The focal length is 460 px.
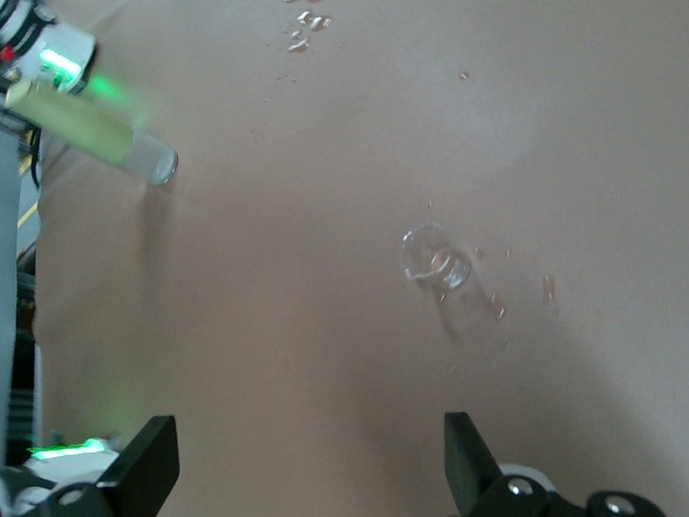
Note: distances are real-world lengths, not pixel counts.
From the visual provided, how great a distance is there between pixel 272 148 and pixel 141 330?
33.8cm

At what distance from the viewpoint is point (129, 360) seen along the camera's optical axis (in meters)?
0.680

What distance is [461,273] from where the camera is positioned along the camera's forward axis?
1.437 ft

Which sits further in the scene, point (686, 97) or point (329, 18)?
point (329, 18)

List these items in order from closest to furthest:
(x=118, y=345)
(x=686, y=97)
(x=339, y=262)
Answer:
(x=686, y=97) → (x=339, y=262) → (x=118, y=345)

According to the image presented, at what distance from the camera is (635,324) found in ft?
1.148

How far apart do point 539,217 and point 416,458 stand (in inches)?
9.70

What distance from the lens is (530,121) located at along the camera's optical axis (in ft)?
1.457

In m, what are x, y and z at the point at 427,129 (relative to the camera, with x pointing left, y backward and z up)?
(-0.093, -0.507, 0.145)

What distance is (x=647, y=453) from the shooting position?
32.5 cm

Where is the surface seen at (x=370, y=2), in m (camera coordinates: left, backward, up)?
(-0.036, -0.619, 0.353)

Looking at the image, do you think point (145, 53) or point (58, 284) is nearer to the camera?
point (58, 284)

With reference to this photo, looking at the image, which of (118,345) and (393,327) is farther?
(118,345)

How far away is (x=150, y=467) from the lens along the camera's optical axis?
5.01 inches

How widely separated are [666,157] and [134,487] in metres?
0.432

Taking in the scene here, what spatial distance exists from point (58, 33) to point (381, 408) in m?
1.139

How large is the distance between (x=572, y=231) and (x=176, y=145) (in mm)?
649

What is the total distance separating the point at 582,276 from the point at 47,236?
1017 millimetres

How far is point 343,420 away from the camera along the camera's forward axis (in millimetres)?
461

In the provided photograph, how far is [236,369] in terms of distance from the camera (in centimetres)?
56.0

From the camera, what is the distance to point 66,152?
1.029 m

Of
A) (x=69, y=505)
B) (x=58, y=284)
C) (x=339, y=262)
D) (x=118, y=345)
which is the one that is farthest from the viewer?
(x=58, y=284)

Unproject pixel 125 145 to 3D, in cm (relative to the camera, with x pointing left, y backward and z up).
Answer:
(33.5, -68.8, 17.3)
